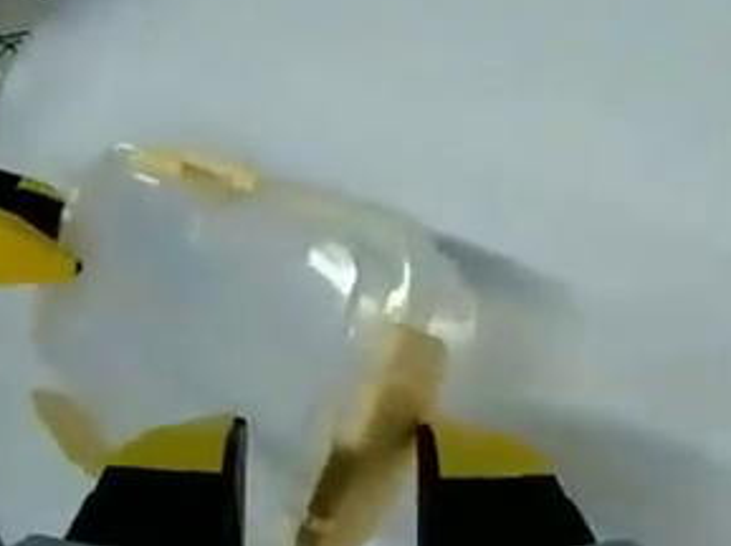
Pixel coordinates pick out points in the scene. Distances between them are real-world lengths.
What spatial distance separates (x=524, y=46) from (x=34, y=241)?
207 millimetres

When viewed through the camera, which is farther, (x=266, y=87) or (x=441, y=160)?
(x=266, y=87)

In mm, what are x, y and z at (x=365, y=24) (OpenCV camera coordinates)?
(1, -124, 247)

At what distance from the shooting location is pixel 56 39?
52.2 cm

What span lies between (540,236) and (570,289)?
22 millimetres

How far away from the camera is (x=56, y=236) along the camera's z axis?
8.89 inches

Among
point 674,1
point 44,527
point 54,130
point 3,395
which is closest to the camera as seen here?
point 674,1

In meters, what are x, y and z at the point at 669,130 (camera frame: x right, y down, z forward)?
(0.107, -0.045, 0.161)

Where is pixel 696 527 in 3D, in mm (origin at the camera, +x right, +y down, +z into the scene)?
(105, 84, 132)

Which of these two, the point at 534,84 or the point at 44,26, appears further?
the point at 44,26

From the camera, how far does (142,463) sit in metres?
0.090

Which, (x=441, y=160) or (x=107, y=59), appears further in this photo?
(x=107, y=59)

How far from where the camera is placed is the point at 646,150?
16.5cm

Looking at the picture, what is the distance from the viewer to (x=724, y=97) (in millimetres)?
150

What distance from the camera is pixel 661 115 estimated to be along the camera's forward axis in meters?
0.164

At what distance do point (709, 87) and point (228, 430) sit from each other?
18.6 centimetres

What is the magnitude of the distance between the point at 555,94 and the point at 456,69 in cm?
4.7

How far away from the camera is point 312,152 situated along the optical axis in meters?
0.248

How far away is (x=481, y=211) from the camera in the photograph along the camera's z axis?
0.196 m

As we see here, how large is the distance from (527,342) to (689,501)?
0.081 meters

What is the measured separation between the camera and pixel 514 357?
0.587 ft

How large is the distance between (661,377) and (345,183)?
152 mm

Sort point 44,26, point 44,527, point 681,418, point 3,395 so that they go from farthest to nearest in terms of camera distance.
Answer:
1. point 44,26
2. point 3,395
3. point 44,527
4. point 681,418
